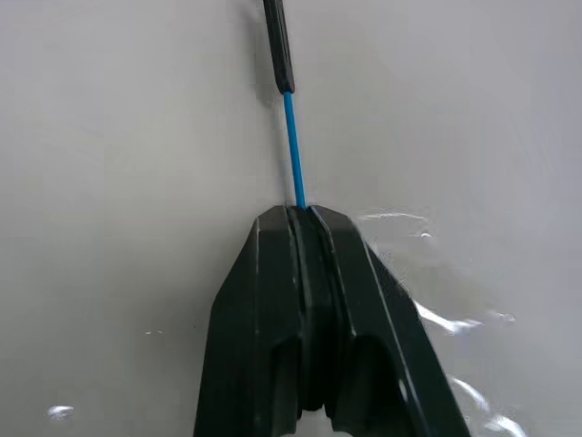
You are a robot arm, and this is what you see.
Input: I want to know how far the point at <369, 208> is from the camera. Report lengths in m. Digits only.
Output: 0.101
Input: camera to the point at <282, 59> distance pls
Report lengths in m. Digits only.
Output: 0.099
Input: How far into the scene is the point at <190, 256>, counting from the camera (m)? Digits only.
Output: 0.091
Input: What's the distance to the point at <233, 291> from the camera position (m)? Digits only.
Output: 0.062
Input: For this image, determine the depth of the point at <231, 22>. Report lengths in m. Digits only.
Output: 0.107
